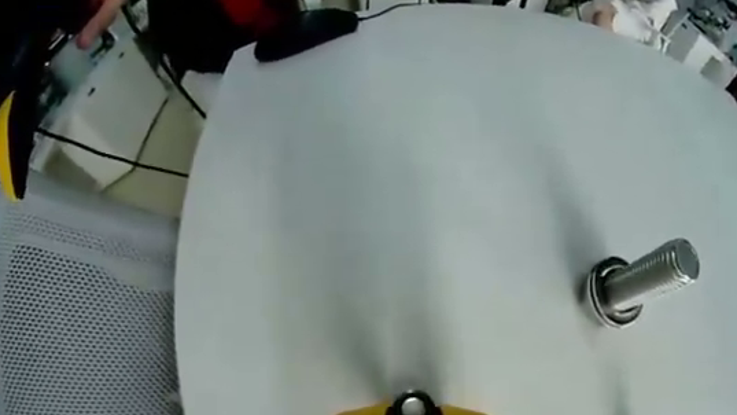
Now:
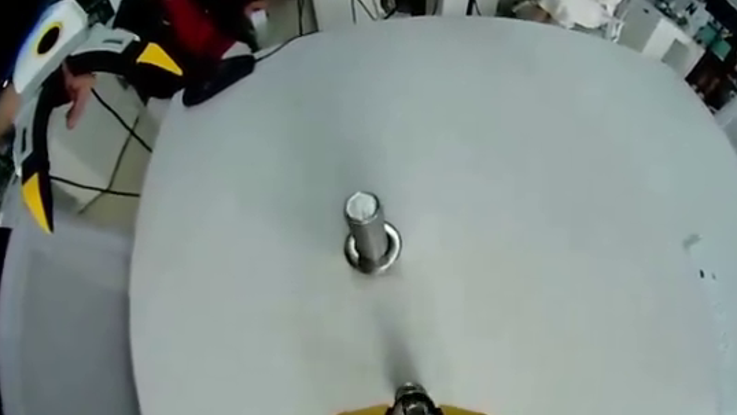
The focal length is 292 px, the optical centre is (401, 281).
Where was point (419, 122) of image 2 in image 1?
[599, 136]
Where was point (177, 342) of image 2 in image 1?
out of view
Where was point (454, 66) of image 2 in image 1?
[600, 76]
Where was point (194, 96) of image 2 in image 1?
[270, 50]
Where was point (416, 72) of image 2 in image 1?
[569, 73]
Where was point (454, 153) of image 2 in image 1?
[639, 181]
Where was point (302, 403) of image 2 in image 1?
out of view
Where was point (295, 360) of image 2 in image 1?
out of view
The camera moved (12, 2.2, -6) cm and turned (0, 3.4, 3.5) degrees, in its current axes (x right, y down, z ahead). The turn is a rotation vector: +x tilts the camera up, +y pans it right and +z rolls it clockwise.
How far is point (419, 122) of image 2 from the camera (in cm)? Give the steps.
Match in image 1: (599, 136)
Lens distortion: too large to triangulate
Depth by eye ≈ 23.6 cm
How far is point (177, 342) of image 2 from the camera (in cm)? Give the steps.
Match in image 1: out of view, so can't triangulate
Depth by eye ≈ 18.4 cm
